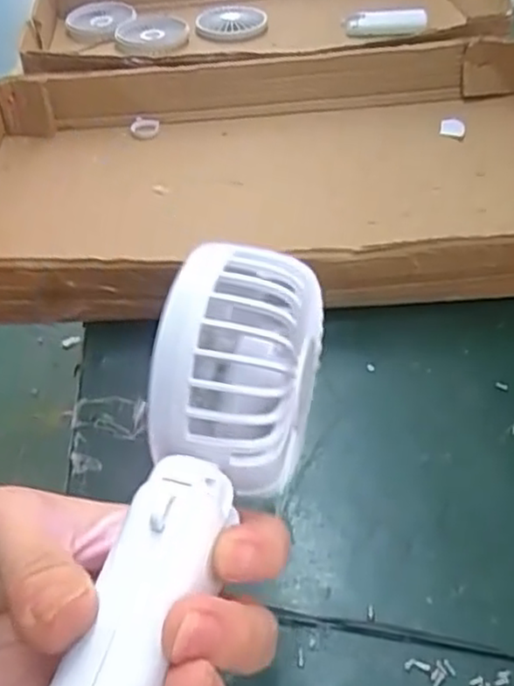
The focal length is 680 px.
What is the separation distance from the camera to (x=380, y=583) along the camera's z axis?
33.8 cm

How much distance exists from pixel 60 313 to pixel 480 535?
288mm

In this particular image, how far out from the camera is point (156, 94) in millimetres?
636

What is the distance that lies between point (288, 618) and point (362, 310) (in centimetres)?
21.4

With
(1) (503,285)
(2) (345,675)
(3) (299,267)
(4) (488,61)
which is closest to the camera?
(3) (299,267)

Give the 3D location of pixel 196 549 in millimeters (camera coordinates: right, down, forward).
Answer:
(-16, 55, 184)

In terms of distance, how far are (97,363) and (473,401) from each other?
0.232m

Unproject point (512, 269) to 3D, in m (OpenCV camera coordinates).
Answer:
(0.165, -0.048, 0.449)

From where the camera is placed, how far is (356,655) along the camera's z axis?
0.317 m

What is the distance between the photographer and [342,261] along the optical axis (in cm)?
43.4

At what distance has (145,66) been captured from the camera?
62.7 centimetres

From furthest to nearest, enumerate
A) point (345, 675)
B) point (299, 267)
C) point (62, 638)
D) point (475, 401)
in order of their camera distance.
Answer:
point (475, 401) > point (345, 675) > point (299, 267) > point (62, 638)

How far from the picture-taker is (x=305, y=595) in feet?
1.094

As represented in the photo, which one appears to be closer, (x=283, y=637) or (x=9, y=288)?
(x=283, y=637)

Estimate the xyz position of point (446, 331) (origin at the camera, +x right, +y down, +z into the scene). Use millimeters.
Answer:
(123, -8, 453)

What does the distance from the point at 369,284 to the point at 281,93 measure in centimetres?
28.4

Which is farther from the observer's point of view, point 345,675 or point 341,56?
point 341,56

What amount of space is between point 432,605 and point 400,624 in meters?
0.018

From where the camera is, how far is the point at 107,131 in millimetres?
638

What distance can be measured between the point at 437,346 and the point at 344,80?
1.058 feet

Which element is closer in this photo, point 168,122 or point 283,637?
point 283,637

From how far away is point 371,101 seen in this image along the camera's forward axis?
0.652 metres

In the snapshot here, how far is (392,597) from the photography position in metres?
0.333
